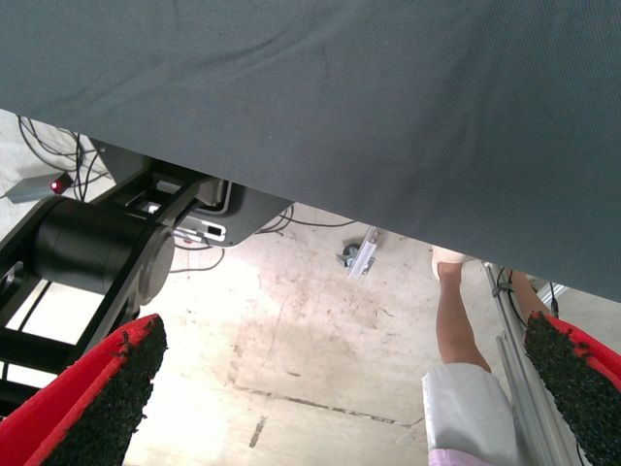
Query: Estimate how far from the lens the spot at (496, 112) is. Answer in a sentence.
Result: The distance between the lens and the spot at (496, 112) is 0.190 meters.
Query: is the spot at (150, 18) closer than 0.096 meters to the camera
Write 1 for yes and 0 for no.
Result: 0
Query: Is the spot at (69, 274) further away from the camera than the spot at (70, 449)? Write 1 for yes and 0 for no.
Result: 1
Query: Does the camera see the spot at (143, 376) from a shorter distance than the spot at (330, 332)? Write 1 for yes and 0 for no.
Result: 1
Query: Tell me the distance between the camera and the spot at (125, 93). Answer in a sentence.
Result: From the lens, the spot at (125, 93) is about 0.205 meters away.
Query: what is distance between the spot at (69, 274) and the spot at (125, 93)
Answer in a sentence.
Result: Measured in 3D, the distance from the spot at (69, 274) to the spot at (125, 93) is 0.385 meters.
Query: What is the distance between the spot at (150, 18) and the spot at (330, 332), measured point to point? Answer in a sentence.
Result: The actual distance between the spot at (150, 18) and the spot at (330, 332) is close to 1.684 meters.
